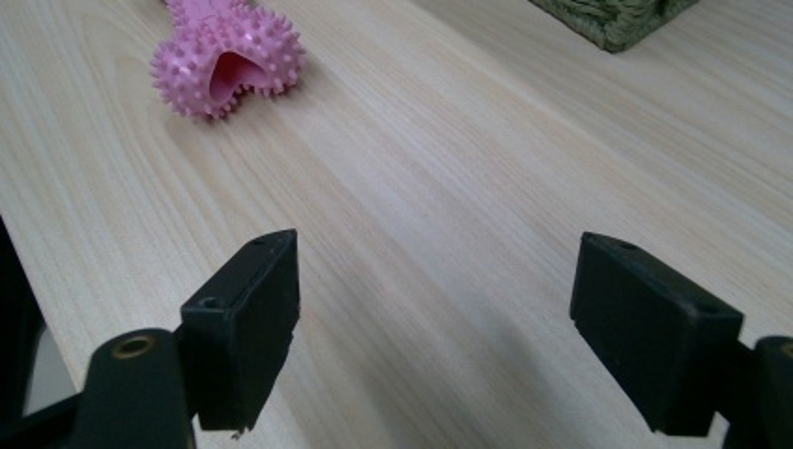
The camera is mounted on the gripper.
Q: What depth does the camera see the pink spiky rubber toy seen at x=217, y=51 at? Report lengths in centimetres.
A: approximately 15.0 cm
